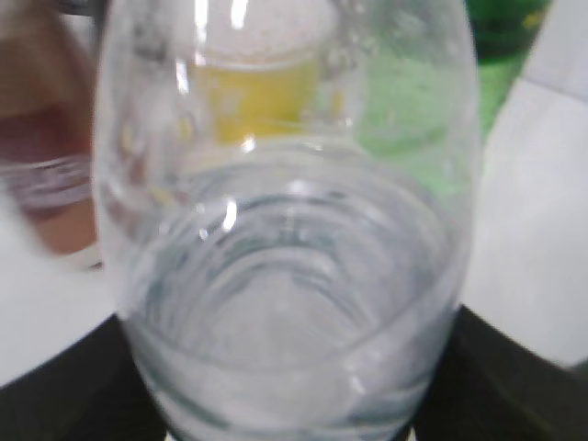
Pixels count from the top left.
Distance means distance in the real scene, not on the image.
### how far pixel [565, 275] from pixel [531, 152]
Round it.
Roughly 3 inches.

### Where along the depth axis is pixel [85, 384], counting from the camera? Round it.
Roughly 3 inches.

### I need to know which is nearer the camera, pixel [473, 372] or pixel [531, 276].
Pixel [473, 372].

